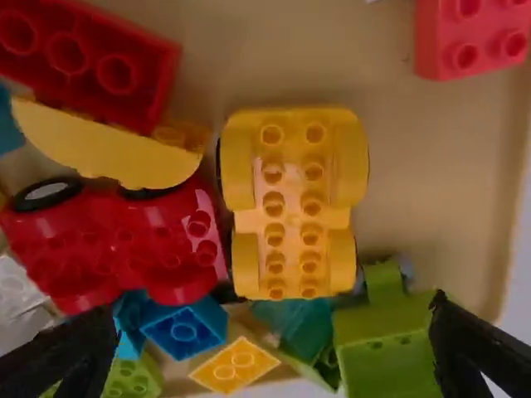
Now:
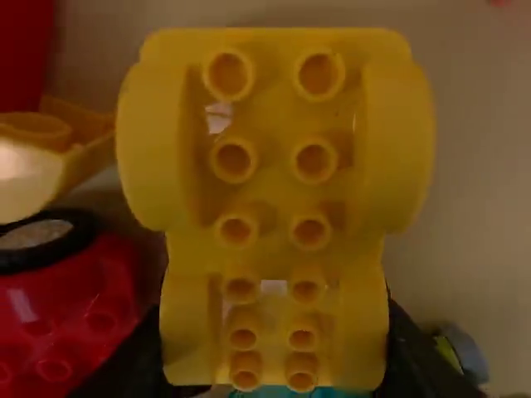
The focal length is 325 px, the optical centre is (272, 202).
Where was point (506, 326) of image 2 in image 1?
[426, 257]
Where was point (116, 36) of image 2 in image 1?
[210, 84]
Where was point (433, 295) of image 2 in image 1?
[383, 237]
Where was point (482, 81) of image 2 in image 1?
[412, 116]
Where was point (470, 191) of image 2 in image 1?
[405, 176]
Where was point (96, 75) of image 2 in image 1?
[195, 105]
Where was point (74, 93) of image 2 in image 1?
[181, 114]
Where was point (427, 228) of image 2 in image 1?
[381, 197]
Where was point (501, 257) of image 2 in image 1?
[423, 215]
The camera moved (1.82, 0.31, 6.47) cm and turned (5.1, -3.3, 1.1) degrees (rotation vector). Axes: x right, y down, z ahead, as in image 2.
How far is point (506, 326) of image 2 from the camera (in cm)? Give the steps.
Match in image 1: (426, 257)
Lens distortion: small
With the camera's turn undone = (426, 257) rotated by (-5.1, 3.3, -1.1) degrees = (454, 286)
Parallax in x = 454 - 506 = -52 px
Pixels from centre = 454 - 272 = 182 px
Depth = (focal length * move right - pixels from centre * move ahead) / parallax = (325 * 1.82 - 182 * 6.47) / (-52) = (591.5 - 1177.54) / (-52) = -586.04 / (-52) = 11.3 cm
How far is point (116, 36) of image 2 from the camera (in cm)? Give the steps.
Match in image 1: (210, 84)
Lens distortion: small
With the camera's turn undone = (210, 84) rotated by (-5.1, 3.3, -1.1) degrees = (229, 118)
Parallax in x = 229 - 116 = 113 px
Pixels from centre = 229 - 272 = -43 px
Depth = (focal length * move right - pixels from centre * move ahead) / parallax = (325 * 1.82 - (-43) * 6.47) / 113 = (591.5 - (-278.21)) / 113 = 869.71 / 113 = 7.7 cm
